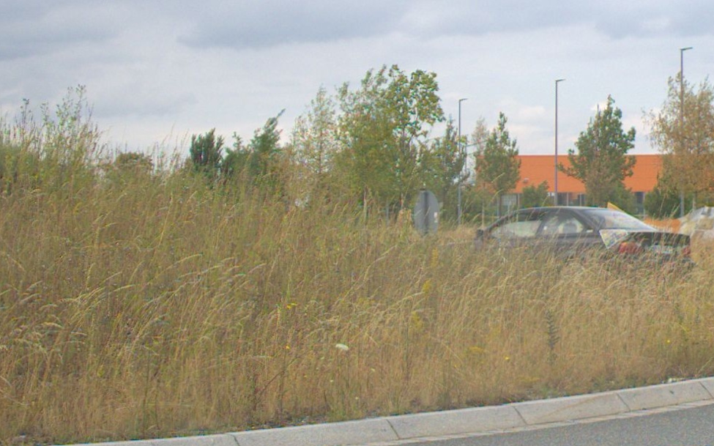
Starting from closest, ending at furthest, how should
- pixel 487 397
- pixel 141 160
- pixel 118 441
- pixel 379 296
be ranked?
pixel 118 441, pixel 487 397, pixel 379 296, pixel 141 160

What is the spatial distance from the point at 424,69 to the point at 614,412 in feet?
204

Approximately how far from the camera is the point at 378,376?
46.1ft

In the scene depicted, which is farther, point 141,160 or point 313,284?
point 141,160

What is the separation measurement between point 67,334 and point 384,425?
300 cm

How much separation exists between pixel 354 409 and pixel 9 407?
1.80m

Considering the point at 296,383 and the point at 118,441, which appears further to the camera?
the point at 296,383

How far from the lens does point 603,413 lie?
14.1 m

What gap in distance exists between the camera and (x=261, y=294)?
1675cm

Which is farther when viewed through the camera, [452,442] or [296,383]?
[296,383]

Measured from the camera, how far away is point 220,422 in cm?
1279

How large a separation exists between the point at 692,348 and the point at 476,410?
3214 millimetres

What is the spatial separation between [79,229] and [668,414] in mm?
5512

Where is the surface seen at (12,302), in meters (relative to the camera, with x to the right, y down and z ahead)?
(-2.17, 0.50, 15.95)

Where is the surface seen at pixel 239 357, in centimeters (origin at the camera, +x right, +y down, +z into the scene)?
(-64, 73, 1380)

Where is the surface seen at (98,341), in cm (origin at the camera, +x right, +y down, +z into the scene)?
(-151, 69, 1482)

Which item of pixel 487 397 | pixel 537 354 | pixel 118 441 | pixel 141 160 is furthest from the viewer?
pixel 141 160

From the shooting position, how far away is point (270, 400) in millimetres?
13407

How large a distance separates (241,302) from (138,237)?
2.51 meters

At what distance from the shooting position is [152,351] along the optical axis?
1523 centimetres

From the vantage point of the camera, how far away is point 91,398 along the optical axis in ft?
41.2

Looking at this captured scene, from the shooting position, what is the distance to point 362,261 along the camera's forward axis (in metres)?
19.3

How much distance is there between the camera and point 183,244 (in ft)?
57.1
